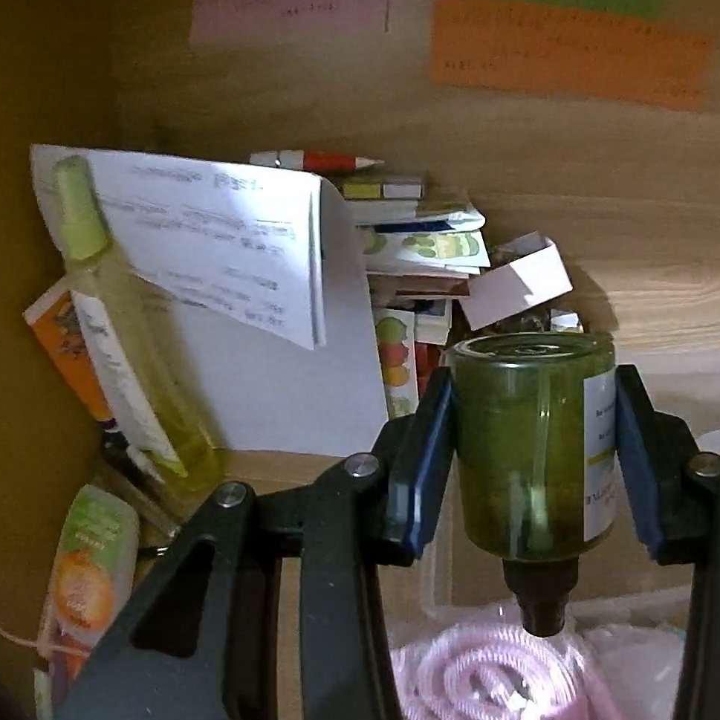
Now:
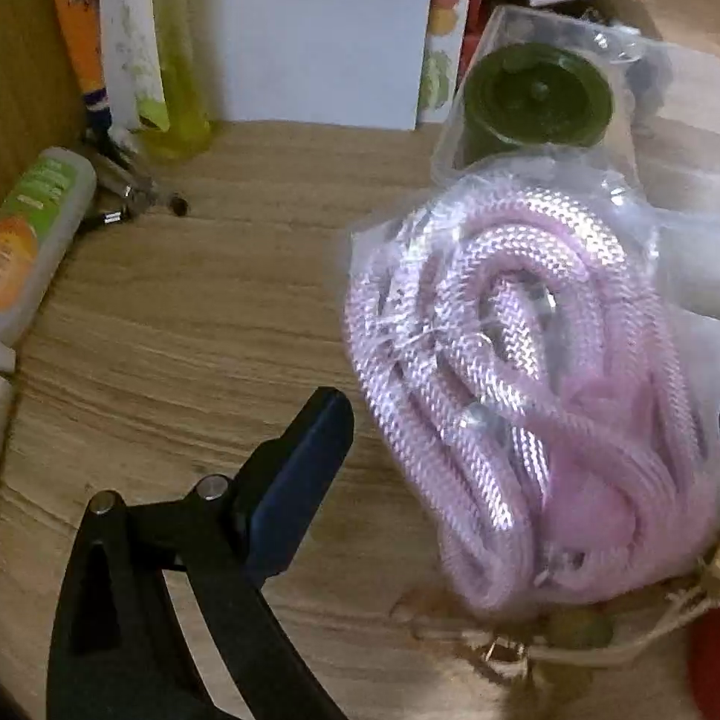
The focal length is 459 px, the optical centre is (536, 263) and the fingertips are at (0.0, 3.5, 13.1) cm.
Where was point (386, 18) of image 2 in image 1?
[348, 385]
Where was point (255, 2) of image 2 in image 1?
[229, 370]
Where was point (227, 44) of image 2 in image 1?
[212, 395]
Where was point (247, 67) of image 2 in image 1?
[235, 412]
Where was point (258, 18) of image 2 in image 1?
[236, 383]
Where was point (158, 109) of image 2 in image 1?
[175, 464]
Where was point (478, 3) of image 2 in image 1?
[424, 351]
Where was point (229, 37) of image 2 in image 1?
[212, 389]
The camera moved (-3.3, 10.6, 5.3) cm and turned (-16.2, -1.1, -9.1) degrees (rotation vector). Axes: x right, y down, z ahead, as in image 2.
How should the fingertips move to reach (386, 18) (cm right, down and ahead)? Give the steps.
Same point in image 1: (348, 385)
Lens distortion: too large to triangulate
Estimated depth ≈ 19.7 cm
Right of the camera ≈ -7.5 cm
Down from the camera ≈ -12.2 cm
Offset = (right, down, depth) − fingertips = (-7.5, -12.2, 19.7) − (0.0, 3.5, 13.1) = (-7.5, -15.7, 6.6) cm
Would closing now pinch that exact spot? no
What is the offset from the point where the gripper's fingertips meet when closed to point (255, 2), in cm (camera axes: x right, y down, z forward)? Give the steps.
Same point in image 1: (229, 370)
Lens distortion: too large to triangulate
Estimated depth ≈ 17.5 cm
Right of the camera ≈ -14.5 cm
Down from the camera ≈ -13.5 cm
Offset = (right, down, depth) − fingertips = (-14.5, -13.5, 17.5) − (0.0, 3.5, 13.1) = (-14.5, -17.0, 4.4) cm
Would closing now pinch that exact spot? no
